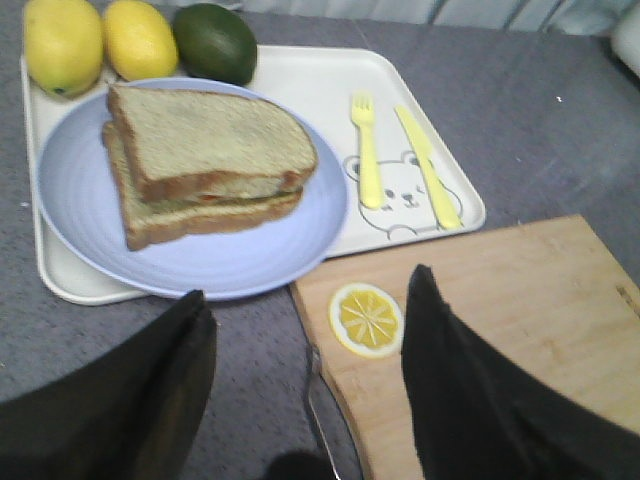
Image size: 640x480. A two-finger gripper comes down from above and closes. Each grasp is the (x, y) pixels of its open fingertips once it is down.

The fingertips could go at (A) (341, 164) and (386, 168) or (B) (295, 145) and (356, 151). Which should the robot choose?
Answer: A

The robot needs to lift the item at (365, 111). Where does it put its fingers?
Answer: [[345, 143], [380, 150]]

